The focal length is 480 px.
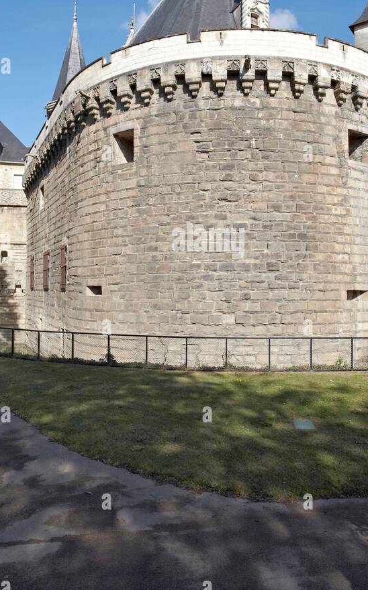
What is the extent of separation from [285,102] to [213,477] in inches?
426

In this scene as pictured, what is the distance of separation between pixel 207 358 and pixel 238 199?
4.43 metres

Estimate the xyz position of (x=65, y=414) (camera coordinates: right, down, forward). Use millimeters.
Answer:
(-1968, 1986, 8158)

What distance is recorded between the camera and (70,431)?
7.29 meters

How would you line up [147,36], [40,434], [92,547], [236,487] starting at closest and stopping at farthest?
1. [92,547]
2. [236,487]
3. [40,434]
4. [147,36]

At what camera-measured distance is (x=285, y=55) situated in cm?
1269

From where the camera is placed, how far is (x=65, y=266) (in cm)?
1783

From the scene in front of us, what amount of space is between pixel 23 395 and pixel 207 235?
6.28 m

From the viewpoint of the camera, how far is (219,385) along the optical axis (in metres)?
10.4

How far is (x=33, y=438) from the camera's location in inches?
277

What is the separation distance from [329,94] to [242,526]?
12392mm

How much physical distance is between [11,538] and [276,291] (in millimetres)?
9696

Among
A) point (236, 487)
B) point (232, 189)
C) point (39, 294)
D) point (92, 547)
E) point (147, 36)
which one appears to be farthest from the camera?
point (39, 294)

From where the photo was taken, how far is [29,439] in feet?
23.0

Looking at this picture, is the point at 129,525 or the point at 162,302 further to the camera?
the point at 162,302

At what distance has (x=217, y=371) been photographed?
12.2 m

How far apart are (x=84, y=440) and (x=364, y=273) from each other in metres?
10.4

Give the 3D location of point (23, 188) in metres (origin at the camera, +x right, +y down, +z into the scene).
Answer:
(-9.77, -6.60, 29.35)

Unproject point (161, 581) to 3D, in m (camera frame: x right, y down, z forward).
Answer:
(-0.17, 2.19, 3.77)

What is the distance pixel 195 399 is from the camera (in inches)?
361

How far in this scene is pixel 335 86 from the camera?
13374 millimetres

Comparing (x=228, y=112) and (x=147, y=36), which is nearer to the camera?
(x=228, y=112)

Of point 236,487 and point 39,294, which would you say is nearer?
point 236,487
